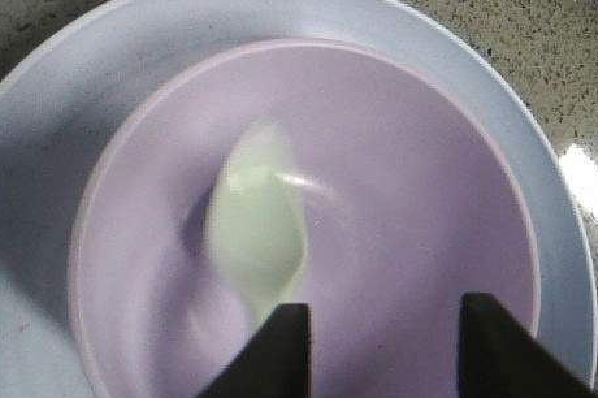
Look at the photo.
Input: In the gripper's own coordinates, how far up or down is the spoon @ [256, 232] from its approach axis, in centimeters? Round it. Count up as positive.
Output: -3
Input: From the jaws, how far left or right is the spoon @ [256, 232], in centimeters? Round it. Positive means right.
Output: -4
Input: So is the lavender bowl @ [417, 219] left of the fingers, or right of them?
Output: right
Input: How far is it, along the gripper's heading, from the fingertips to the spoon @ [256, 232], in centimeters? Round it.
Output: 10
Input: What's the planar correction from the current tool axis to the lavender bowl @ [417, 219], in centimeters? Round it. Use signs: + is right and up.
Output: (1, -3)
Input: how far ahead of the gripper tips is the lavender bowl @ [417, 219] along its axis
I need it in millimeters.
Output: 107
